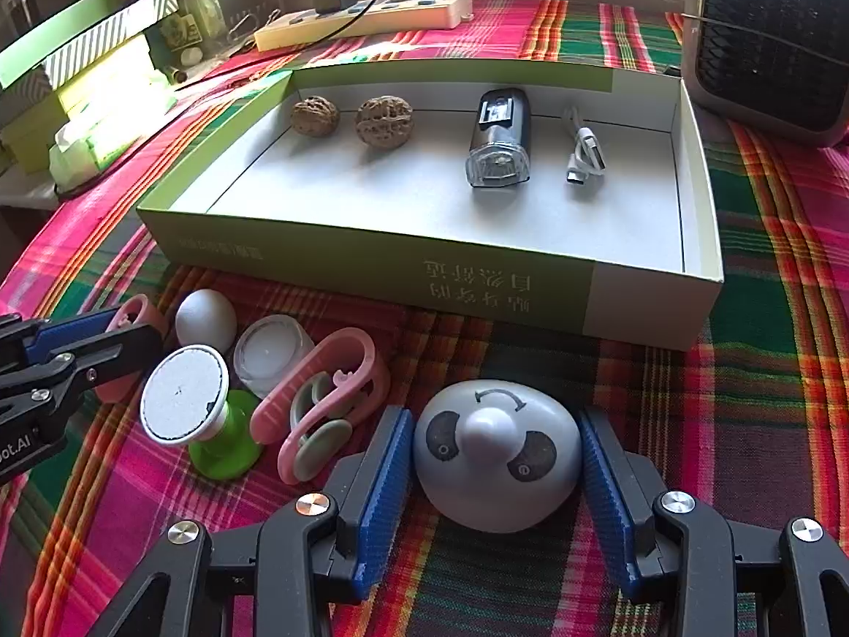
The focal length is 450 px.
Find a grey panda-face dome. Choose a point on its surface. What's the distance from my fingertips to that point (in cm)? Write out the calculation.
Where the fingertips would meet: at (492, 428), depth ≈ 12.9 cm
Grey panda-face dome: at (497, 457), depth ≈ 10.2 cm
Ahead = object depth − fingertip depth = 10.2 − 12.9 = -2.7 cm
Right of the fingertips ≈ 0.1 cm
Down from the fingertips ≈ -0.1 cm
Distance = √(ahead² + right² + down²) = √((-2.7)² + 0.1² + (-0.1)²) = 2.7 cm
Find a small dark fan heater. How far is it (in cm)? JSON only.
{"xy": [781, 31], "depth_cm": 17.4}
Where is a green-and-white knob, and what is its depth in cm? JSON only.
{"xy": [192, 407], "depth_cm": 10.3}
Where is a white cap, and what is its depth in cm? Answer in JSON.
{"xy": [271, 352], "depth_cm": 13.1}
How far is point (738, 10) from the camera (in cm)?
18.2
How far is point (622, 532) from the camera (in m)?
0.071
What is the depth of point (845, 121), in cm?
18.6
